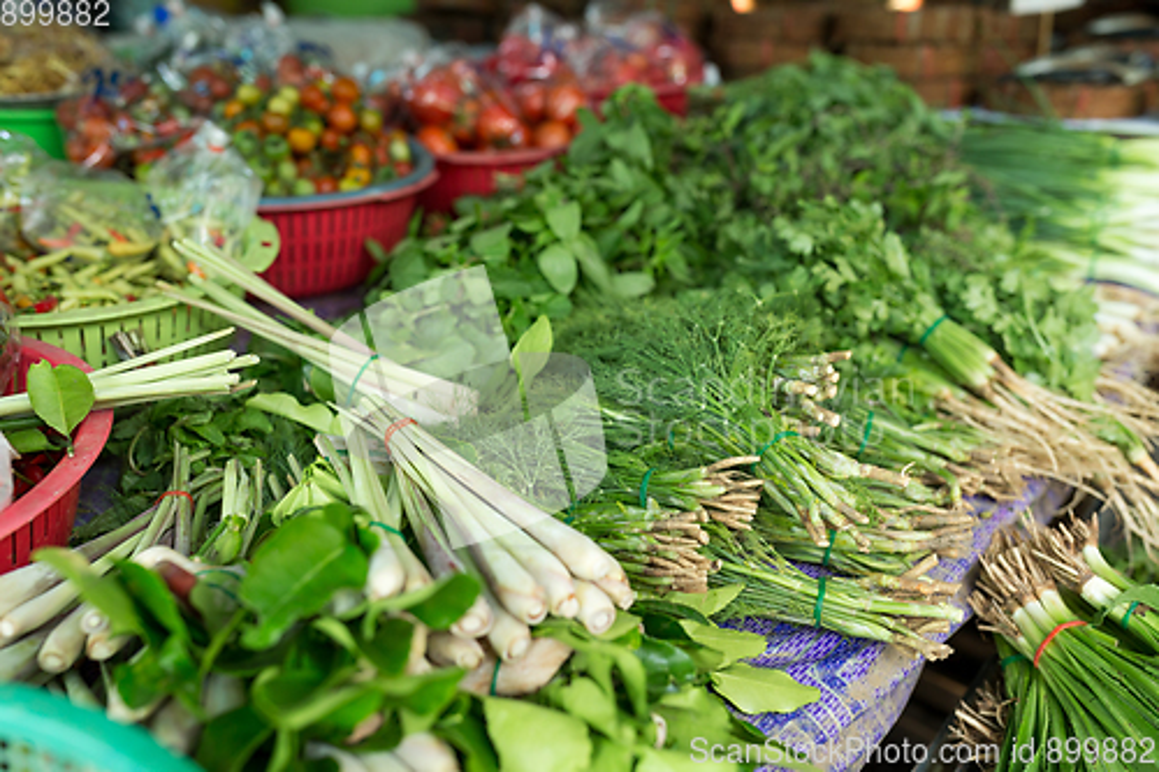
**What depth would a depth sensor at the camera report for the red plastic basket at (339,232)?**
Estimated at 1.044 m.

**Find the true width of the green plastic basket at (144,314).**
0.233 m, roughly.

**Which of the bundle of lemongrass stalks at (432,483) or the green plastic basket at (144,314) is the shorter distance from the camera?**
The bundle of lemongrass stalks is nearer.

